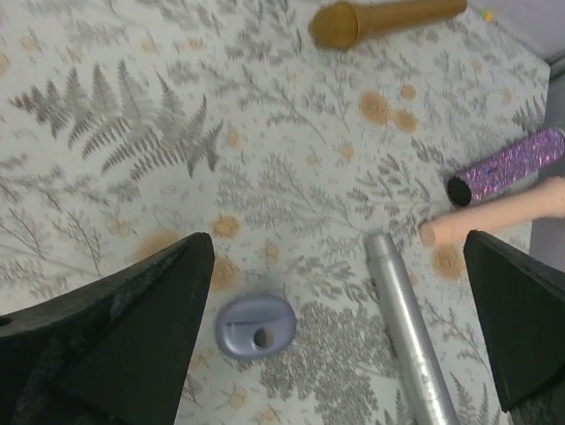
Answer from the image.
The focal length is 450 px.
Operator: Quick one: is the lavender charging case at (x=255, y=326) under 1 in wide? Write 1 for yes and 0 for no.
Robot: 0
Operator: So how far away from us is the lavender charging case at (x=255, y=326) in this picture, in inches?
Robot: approximately 13 in
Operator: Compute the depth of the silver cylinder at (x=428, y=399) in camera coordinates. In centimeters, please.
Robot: approximately 38 cm
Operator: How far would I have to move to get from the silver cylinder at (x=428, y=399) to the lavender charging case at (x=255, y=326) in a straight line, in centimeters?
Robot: approximately 17 cm
